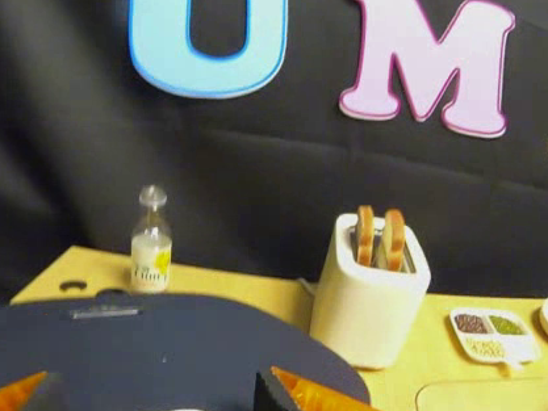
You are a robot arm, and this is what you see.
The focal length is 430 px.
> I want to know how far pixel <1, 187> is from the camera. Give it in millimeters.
702 millimeters
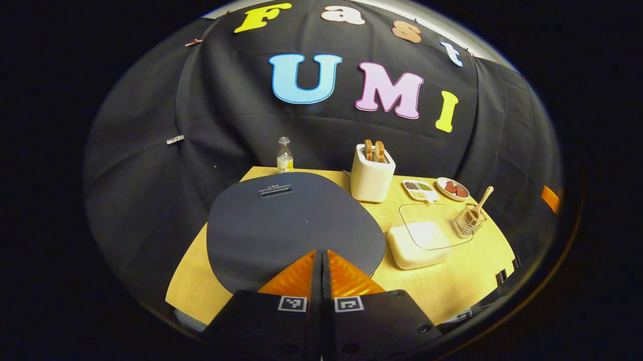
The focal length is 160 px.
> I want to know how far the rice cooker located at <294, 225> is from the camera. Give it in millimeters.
183 millimeters
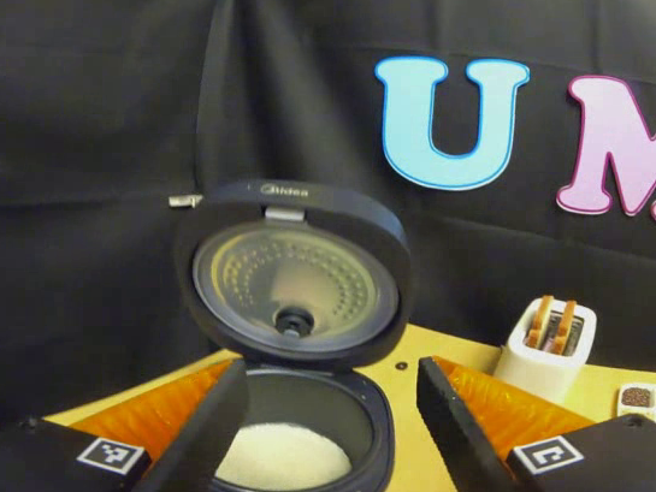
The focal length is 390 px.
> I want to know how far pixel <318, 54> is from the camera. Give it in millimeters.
808 millimeters
